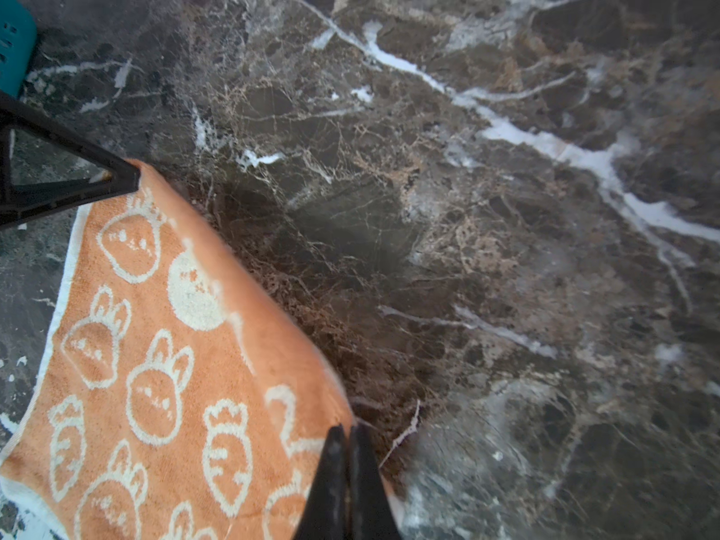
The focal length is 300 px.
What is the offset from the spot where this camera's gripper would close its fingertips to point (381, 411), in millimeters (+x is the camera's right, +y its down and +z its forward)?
(17, 19, 65)

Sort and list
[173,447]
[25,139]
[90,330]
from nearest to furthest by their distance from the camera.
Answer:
[173,447]
[90,330]
[25,139]

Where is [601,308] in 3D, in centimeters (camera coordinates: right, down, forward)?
(10.5, 1.6, 13.8)

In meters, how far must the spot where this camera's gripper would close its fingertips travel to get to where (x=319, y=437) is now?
0.019

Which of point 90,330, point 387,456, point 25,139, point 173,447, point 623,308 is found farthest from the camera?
point 25,139

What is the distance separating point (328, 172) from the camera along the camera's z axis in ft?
0.559

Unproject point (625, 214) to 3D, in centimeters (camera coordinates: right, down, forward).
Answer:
(11.4, -2.2, 13.7)

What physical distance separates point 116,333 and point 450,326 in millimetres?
215

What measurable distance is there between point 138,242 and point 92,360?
0.085 m

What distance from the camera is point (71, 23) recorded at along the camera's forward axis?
22.5 cm

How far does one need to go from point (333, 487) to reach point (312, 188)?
0.139 metres

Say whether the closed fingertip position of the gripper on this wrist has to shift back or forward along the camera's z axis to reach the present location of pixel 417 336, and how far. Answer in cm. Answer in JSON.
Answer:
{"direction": "forward", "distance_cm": 6.2}

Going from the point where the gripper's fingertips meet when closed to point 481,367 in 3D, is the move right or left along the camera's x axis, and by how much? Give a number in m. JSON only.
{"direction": "right", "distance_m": 0.064}

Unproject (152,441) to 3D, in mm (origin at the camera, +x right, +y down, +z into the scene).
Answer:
(-131, 101, 184)

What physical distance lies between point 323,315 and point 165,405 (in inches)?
4.57

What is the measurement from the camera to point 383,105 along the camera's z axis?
164mm

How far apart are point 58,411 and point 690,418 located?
36.3 cm

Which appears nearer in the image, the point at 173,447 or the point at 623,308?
the point at 623,308

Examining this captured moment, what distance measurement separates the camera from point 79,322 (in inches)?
8.06

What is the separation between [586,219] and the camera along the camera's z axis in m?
0.140

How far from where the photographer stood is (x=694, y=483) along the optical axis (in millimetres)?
128

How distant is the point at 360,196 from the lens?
0.165m

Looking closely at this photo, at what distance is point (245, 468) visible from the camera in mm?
166

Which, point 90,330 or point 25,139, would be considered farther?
point 25,139

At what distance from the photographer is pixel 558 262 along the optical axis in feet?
0.466

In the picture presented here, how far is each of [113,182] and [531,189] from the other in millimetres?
241

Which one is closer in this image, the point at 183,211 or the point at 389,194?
the point at 389,194
